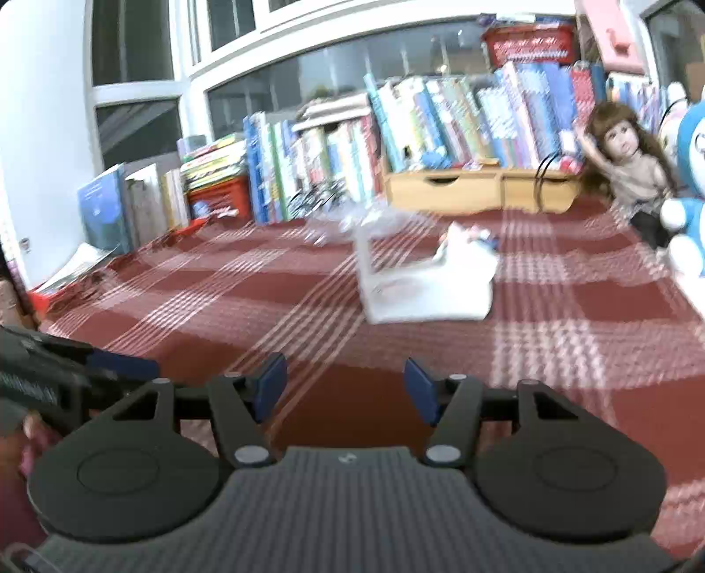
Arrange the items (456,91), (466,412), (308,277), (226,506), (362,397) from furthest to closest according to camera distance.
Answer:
(456,91) → (308,277) → (362,397) → (466,412) → (226,506)

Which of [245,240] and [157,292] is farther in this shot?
[245,240]

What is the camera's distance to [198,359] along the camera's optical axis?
0.28 meters

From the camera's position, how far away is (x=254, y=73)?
965 millimetres

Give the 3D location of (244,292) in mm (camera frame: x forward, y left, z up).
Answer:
(404, 132, -12)

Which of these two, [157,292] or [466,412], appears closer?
[466,412]

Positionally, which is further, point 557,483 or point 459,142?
point 459,142

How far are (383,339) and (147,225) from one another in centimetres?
75.7

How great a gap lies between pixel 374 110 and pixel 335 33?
35.0 centimetres

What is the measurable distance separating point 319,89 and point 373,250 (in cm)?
75.8

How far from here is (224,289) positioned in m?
0.42

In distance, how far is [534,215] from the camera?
0.52 meters

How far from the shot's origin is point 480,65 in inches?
28.58

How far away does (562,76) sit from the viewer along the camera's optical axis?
0.47 metres

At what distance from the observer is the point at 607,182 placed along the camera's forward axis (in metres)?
0.43

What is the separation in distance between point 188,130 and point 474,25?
3.400ft

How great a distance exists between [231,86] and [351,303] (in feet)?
3.61

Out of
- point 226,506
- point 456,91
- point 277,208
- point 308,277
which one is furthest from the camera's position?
point 277,208

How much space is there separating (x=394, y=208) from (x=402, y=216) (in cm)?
2.0

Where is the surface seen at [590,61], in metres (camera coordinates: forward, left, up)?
(0.432, -0.514, 0.470)

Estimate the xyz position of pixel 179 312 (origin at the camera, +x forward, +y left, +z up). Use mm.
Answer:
(380, 215, -38)

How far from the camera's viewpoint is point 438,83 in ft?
2.02

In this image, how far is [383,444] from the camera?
16.9 cm
